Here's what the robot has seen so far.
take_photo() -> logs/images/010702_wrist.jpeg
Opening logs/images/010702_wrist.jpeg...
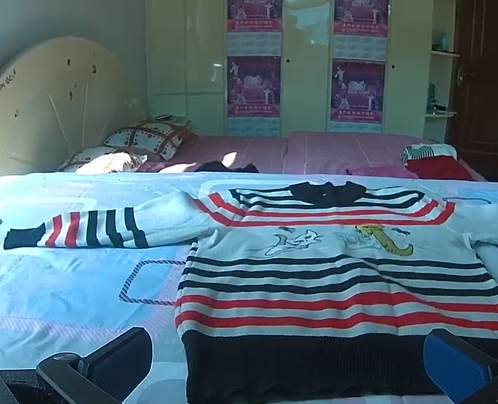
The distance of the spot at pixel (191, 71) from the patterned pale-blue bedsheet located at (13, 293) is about 2.64 m.
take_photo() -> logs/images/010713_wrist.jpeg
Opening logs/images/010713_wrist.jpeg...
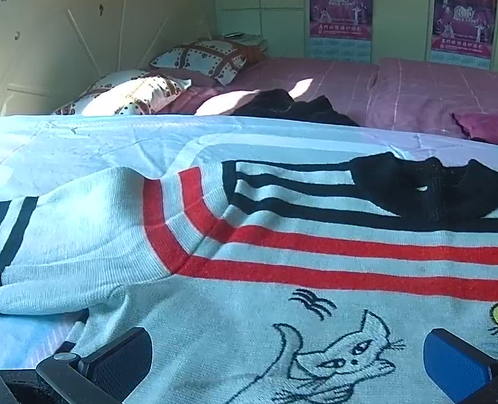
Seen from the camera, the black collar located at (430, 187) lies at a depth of 0.34 m.
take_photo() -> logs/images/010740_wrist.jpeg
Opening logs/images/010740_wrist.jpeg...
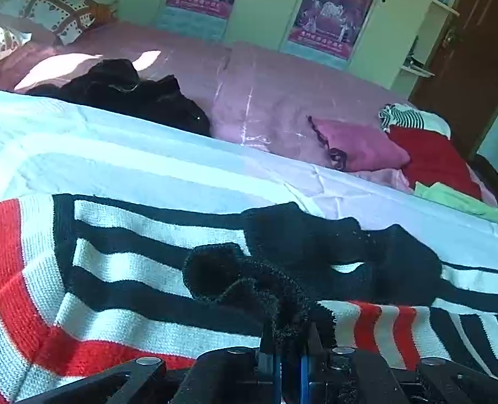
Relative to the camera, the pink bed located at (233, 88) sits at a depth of 1.23 m.
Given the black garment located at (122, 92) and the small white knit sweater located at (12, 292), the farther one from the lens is the black garment.
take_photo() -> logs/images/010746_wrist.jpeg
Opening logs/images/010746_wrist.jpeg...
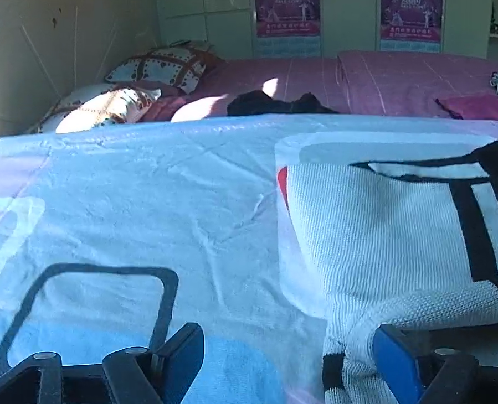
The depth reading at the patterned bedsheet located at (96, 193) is 0.35 m.
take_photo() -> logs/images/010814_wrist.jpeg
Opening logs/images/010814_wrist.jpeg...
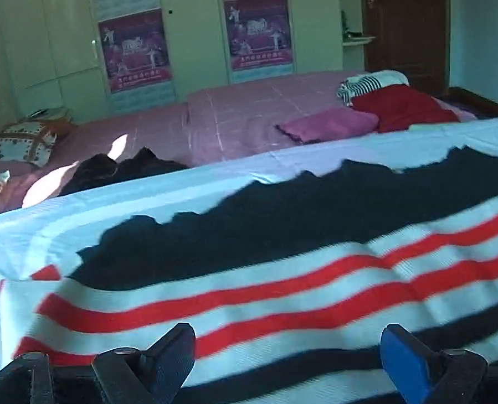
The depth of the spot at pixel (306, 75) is 1.95 m.
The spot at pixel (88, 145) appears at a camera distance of 1.62 m.
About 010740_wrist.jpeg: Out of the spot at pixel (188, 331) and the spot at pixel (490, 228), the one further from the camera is the spot at pixel (490, 228).
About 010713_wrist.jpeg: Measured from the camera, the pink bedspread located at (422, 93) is 1.32 m away.
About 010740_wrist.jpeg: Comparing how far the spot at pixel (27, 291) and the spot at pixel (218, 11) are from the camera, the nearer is the spot at pixel (27, 291).
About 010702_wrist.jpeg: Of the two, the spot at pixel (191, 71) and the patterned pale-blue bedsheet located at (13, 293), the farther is the spot at pixel (191, 71).
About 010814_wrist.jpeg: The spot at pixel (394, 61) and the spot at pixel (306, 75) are 1.52 m apart.
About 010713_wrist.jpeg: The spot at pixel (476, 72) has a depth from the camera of 1.66 m.
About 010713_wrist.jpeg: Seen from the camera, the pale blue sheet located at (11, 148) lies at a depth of 0.52 m.
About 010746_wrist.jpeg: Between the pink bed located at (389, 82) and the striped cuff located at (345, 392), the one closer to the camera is the striped cuff.
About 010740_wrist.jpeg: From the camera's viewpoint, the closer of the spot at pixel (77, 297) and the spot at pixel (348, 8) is the spot at pixel (77, 297).
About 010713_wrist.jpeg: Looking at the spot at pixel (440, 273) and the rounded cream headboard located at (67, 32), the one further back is the rounded cream headboard located at (67, 32).
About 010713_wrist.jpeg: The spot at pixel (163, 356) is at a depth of 0.22 m.
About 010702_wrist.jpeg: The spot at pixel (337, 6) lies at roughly 2.64 m from the camera.
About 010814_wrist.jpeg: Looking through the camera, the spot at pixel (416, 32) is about 3.00 m away.
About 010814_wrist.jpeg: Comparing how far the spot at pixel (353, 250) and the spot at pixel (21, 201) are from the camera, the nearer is the spot at pixel (353, 250).
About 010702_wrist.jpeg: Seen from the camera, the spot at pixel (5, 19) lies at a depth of 1.32 m.
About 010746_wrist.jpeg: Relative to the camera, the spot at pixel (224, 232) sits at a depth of 0.28 m.
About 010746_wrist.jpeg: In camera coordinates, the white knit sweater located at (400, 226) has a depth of 0.24 m.
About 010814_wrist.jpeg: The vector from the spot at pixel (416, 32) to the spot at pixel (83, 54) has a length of 2.49 m.
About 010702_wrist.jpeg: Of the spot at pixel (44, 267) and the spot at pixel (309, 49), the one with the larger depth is the spot at pixel (309, 49).
